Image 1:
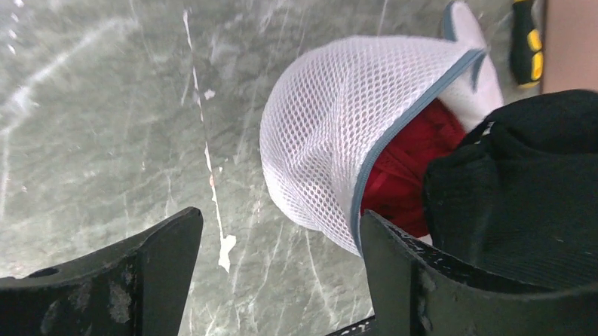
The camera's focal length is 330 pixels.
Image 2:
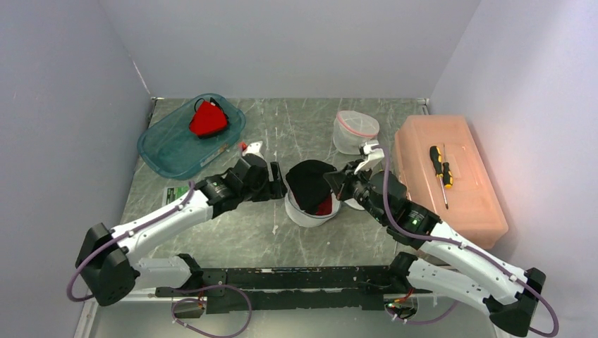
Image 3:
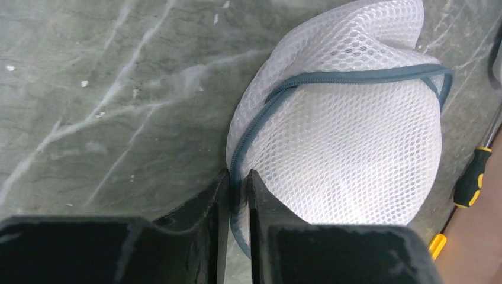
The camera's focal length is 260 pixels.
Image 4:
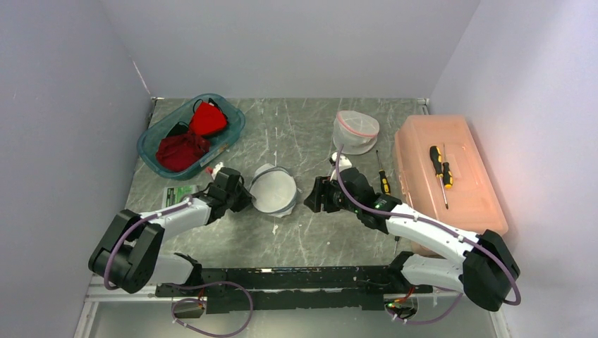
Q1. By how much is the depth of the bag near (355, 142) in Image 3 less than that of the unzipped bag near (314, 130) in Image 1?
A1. 3.5 centimetres

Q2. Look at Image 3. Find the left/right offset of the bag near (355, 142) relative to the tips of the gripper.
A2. 7.2 centimetres right

